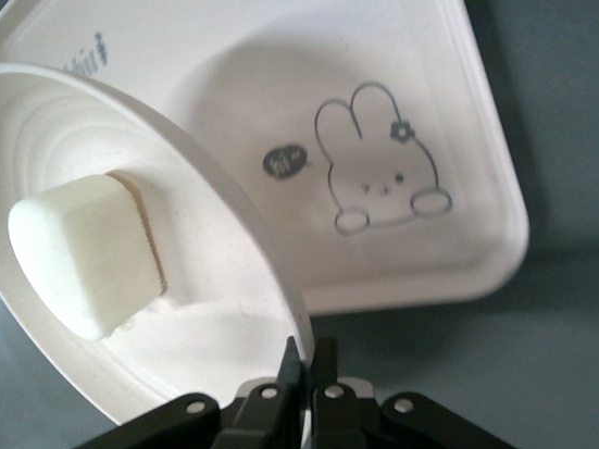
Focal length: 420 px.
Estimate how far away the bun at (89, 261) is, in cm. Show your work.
Actual span ≈ 6.1 cm
Edges: (62, 185), (114, 329)
Span in the image = √((114 − 62)² + (329 − 185)²) = 153 px
Depth = focal length × actual span ÷ span in the image = 420 × 6.1 ÷ 153 = 16.7 cm
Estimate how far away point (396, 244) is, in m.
0.191
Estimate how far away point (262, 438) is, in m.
0.094
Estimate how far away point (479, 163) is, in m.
0.161
